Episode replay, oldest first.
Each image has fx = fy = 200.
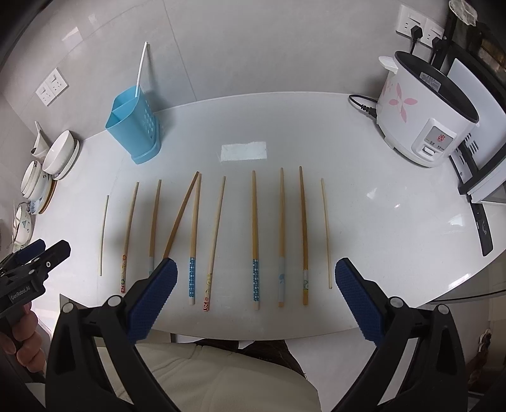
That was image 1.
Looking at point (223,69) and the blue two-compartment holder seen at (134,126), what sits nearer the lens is the blue two-compartment holder seen at (134,126).
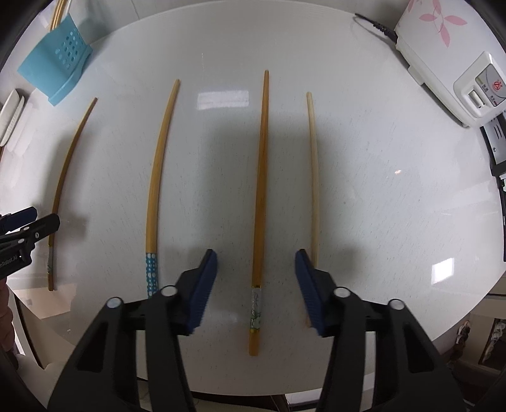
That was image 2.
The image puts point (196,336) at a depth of 0.119 meters.
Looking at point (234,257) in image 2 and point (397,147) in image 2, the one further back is point (397,147) in image 2.
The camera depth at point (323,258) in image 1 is 0.291 meters.
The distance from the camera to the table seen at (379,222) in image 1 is 0.305 meters.
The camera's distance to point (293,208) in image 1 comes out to 0.330 meters.
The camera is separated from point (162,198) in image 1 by 0.361 meters.
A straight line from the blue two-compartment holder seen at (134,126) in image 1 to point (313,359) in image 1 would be 1.264 meters long.
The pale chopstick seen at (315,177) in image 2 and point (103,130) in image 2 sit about 0.218 meters from each other.
